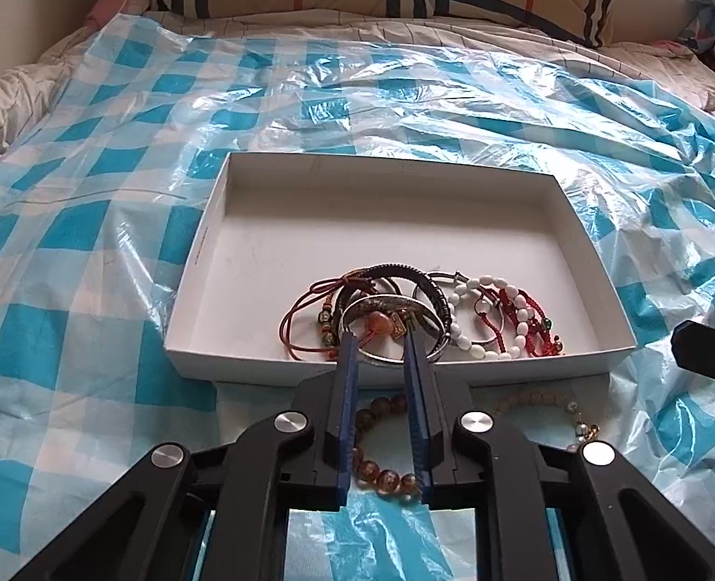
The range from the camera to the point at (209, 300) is 25.9 cm.
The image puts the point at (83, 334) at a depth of 21.7 cm.
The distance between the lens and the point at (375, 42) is 65.2 cm.
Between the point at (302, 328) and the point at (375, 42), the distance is 63.4 cm.
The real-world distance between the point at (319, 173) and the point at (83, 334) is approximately 22.2 cm.
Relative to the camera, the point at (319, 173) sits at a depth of 32.1 cm.
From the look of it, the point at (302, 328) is 25.3 cm from the camera.
